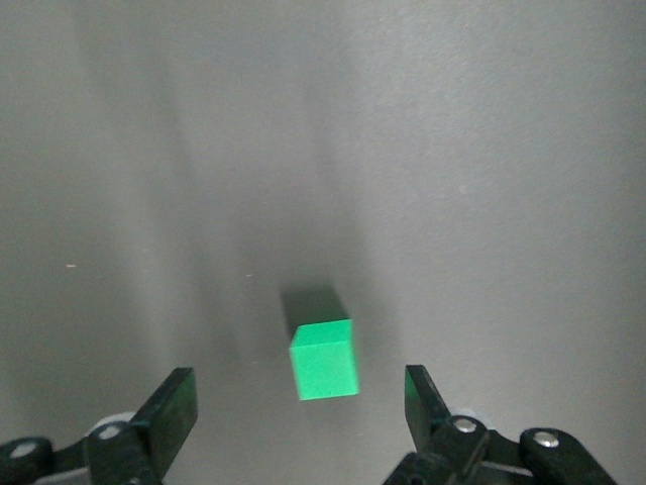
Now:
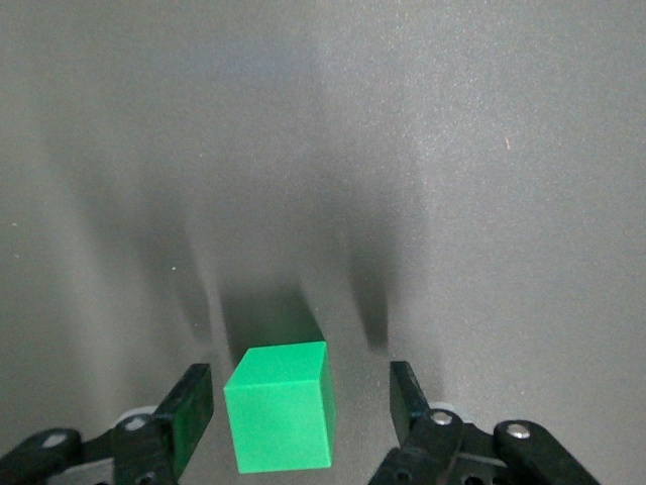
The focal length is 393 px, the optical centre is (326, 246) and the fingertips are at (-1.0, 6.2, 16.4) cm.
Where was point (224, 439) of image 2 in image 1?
[282, 385]
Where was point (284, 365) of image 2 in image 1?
[324, 334]
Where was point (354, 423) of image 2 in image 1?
[371, 372]
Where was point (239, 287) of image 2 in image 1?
[292, 285]
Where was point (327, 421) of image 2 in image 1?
[354, 367]
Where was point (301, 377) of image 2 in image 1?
[336, 340]
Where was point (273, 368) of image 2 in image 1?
[318, 336]
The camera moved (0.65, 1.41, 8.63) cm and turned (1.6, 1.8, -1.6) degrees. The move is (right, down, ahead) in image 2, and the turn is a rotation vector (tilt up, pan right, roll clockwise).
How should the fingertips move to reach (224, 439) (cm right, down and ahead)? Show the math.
Match in image 1: (282, 385)
Lens distortion: small
With the camera's turn undone = (282, 385) rotated by (-1.6, -1.8, 1.6) degrees = (265, 397)
Disparity in y = 397 − 439 = -42 px
Pixels from centre = 397 − 246 = 151 px
Depth = (focal length × move down − pixels from centre × move ahead) ÷ disparity = (393 × 1.41 − 151 × 8.63) ÷ (-42) = (554.13 − 1303.13) ÷ (-42) = -749 ÷ (-42) = 17.8 cm
Right of the camera = (x − centre x) × depth ÷ focal length = (224 − 326) × 17.8 ÷ 393 = -4.6 cm
Down from the camera = (y − centre y) × depth ÷ focal length = (439 − 246) × 17.8 ÷ 393 = 8.7 cm
From the fingertips = (right, down, depth) − fingertips = (-4.6, 8.7, 17.8) − (-1.0, 6.2, 16.4) = (-3.6, 2.5, 1.4) cm
Between the fingers? no
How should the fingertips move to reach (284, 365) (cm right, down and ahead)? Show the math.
Match in image 1: (324, 334)
Lens distortion: small
With the camera's turn undone = (324, 334) rotated by (-1.6, -1.8, 1.6) degrees = (309, 345)
Disparity in x = 309 − 284 = 25 px
Pixels from centre = 309 − 326 = -17 px
Depth = (focal length × move right − pixels from centre × move ahead) ÷ disparity = (393 × 0.65 − (-17) × 8.63) ÷ 25 = (255.45 − (-146.71)) ÷ 25 = 402.16 ÷ 25 = 16.1 cm
Right of the camera = (x − centre x) × depth ÷ focal length = (284 − 326) × 16.1 ÷ 393 = -1.7 cm
Down from the camera = (y − centre y) × depth ÷ focal length = (365 − 246) × 16.1 ÷ 393 = 4.9 cm
From the fingertips = (right, down, depth) − fingertips = (-1.7, 4.9, 16.1) − (-1.0, 6.2, 16.4) = (-0.7, -1.3, -0.3) cm
Between the fingers? maybe
